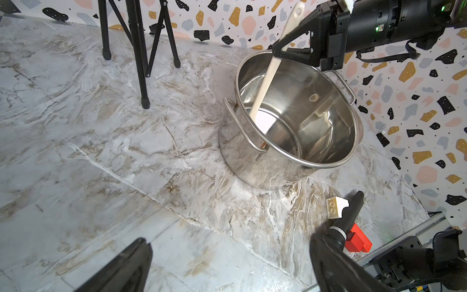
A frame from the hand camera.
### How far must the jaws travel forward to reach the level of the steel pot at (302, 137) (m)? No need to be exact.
Roughly 0.38 m

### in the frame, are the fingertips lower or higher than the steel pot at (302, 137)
Lower

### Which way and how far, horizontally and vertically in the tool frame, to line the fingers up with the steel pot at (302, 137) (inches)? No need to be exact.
Right 8 in, down 4 in

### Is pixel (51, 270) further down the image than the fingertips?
Yes

